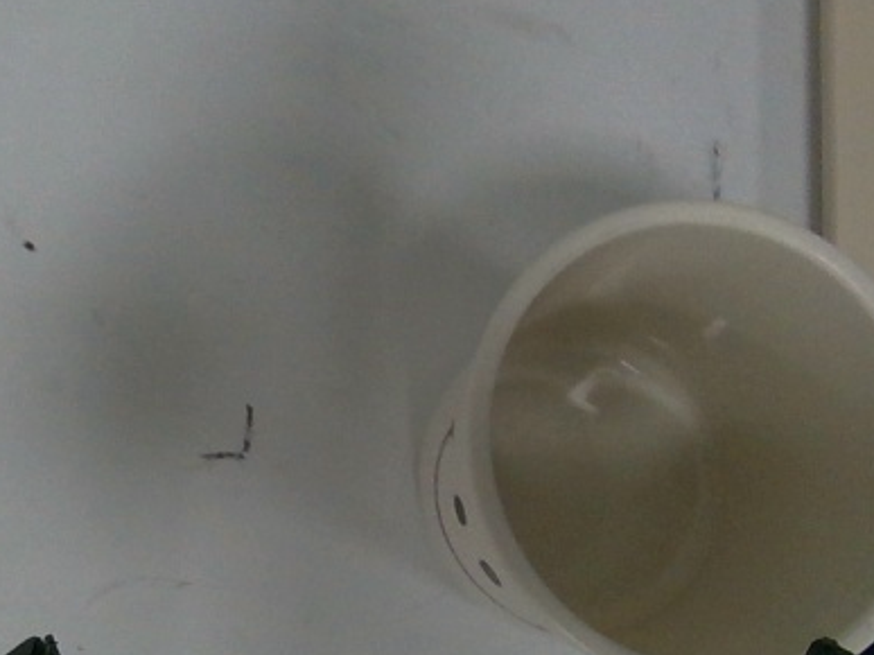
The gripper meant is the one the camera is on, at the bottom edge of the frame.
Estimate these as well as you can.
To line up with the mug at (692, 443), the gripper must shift right.
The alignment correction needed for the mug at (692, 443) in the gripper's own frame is 3.7 inches right and 2.2 inches down.
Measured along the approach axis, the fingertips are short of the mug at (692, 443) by 5.8 inches.
